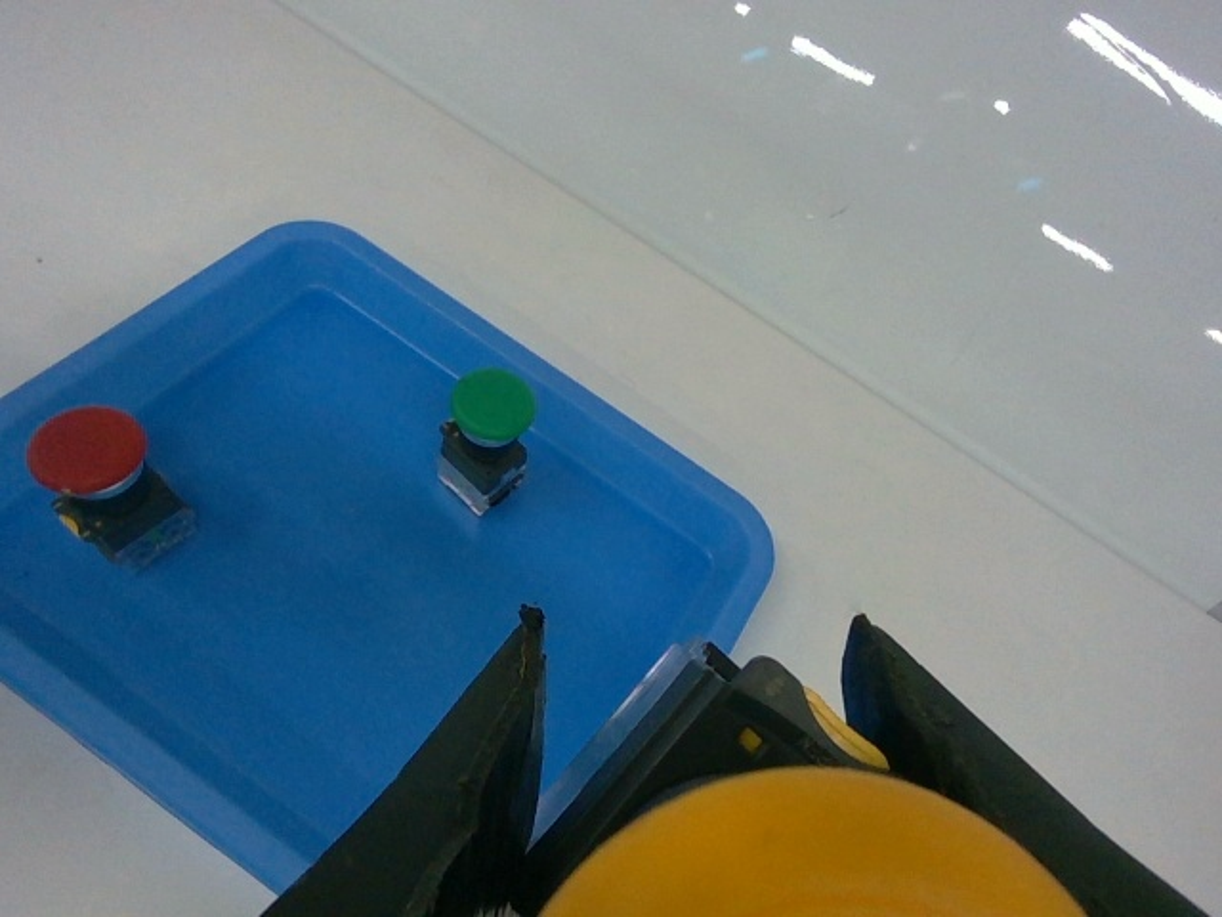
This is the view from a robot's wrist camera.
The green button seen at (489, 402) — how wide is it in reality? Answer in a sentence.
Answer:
The real width of the green button seen at (489, 402) is roughly 3.6 cm.
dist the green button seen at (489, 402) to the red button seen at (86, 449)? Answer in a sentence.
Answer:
The distance of the green button seen at (489, 402) from the red button seen at (86, 449) is about 15.1 cm.
